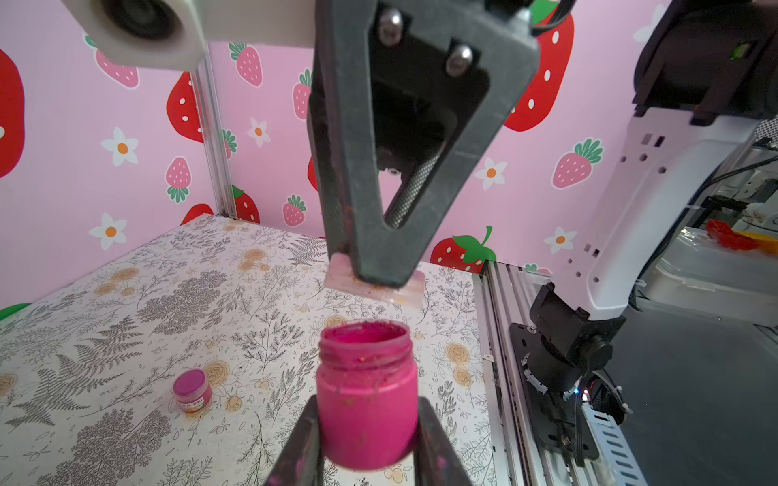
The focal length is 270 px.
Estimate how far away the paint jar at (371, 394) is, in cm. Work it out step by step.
Actual size ≈ 2.7 cm
Endpoints: (317, 397), (418, 392)
Apparent size = √((418 − 317)² + (397 − 392)²) = 101 px
Distance from the camera = focal length × actual size / apparent size = 270 × 2.7 / 101 = 7.2 cm
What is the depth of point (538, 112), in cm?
49.1
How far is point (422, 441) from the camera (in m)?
0.072
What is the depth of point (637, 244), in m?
0.256
